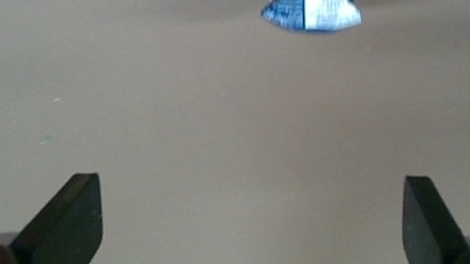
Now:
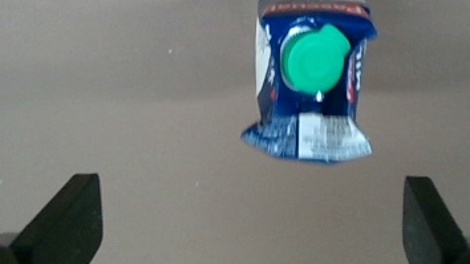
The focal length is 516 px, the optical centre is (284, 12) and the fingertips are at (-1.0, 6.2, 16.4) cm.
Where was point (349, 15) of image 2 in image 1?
out of view
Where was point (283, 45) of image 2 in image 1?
out of view
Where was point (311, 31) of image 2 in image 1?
out of view
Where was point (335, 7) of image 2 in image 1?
out of view
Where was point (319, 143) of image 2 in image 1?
[321, 17]
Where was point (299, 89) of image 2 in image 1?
out of view
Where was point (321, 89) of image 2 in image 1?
out of view
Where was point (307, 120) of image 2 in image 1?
out of view
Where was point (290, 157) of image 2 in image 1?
[298, 29]
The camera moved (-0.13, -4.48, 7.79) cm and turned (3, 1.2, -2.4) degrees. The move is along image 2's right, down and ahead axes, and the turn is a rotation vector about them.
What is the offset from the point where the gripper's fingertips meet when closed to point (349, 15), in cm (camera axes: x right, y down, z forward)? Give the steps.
Match in image 1: out of view, so can't triangulate
Depth by eye ≈ 27.0 cm
Right of the camera = (x − centre x) × depth ÷ focal length = (349 − 284) × 27.0 ÷ 516 = 3.4 cm
Down from the camera = (y − centre y) × depth ÷ focal length = (15 − 12) × 27.0 ÷ 516 = 0.2 cm
From the fingertips = (right, down, depth) − fingertips = (3.4, 0.2, 27.0) − (-1.0, 6.2, 16.4) = (4.4, -6.0, 10.6) cm
Between the fingers? no
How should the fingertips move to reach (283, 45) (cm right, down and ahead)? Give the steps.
Match in image 1: out of view, so can't triangulate
Depth by eye ≈ 25.9 cm
Right of the camera = (x − centre x) × depth ÷ focal length = (283 − 284) × 25.9 ÷ 516 = -0.1 cm
Down from the camera = (y − centre y) × depth ÷ focal length = (45 − 12) × 25.9 ÷ 516 = 1.7 cm
From the fingertips = (right, down, depth) − fingertips = (-0.1, 1.7, 25.9) − (-1.0, 6.2, 16.4) = (0.9, -4.5, 9.5) cm
Between the fingers? no
